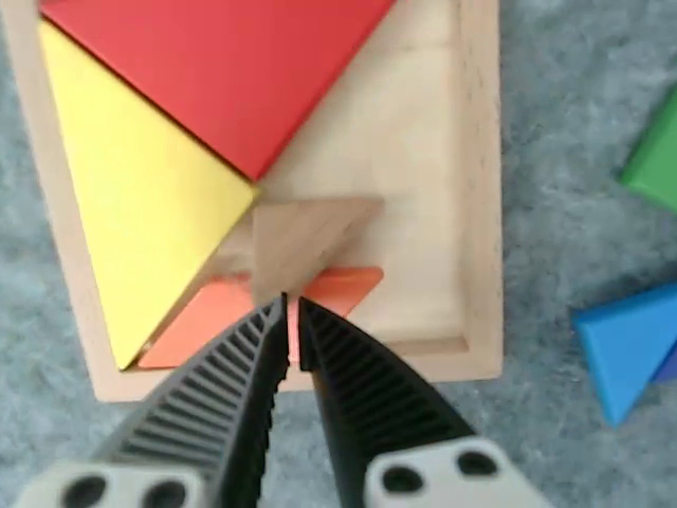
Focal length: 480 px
Query: Could you estimate how far point (150, 274) is from the camera? (in cm) Round it. Don't use digits.
Result: Thirteen centimetres.
Query: Could you estimate how far point (383, 387) is from the camera? (in cm) Round it. Don't use digits.
Result: Nine centimetres.
Query: Could you estimate how far point (590, 431) is from the camera? (in cm) Round it. Don't use digits.
Result: Fifteen centimetres.
Query: Could you estimate how far point (387, 224) is from the camera? (in cm) Round it. Don't use digits.
Result: Thirteen centimetres.
Query: Could you estimate how far point (436, 21) is from the camera? (in cm) Round it. Don't use digits.
Result: Twelve centimetres.
Query: Could you estimate how far point (570, 107) is from the camera? (in cm) Round it. Don't use digits.
Result: Thirteen centimetres.
Query: What distance is point (656, 323) from the camera at? (in cm) Round it. Don't use digits.
Result: Thirteen centimetres.
